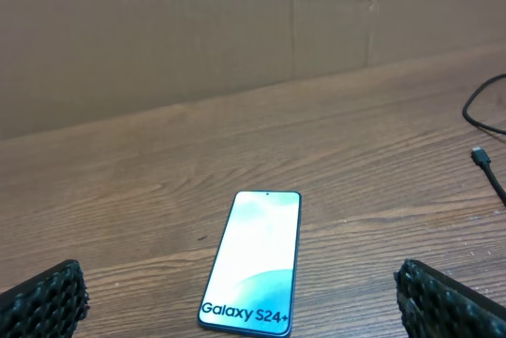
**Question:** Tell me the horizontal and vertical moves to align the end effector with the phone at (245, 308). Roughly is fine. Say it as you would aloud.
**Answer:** right by one centimetre and down by thirteen centimetres

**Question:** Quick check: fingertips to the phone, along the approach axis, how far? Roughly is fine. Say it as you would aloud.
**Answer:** ten centimetres

